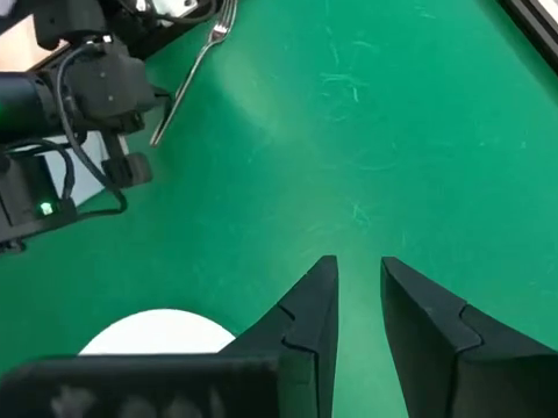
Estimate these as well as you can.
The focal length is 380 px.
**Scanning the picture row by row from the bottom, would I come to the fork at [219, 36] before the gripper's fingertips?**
No.

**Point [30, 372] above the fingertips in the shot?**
No.

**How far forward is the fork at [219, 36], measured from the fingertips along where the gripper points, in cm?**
39.1 cm in the pointing direction.

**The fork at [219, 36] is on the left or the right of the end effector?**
Left!

